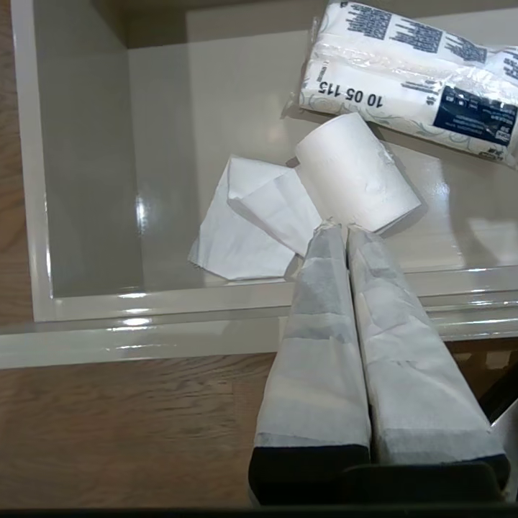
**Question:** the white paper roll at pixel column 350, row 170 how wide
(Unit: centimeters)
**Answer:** 7.0 cm

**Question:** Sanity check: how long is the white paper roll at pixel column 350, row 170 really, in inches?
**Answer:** 4.0 in

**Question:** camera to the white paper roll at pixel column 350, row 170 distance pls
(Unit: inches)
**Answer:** 15.4 in

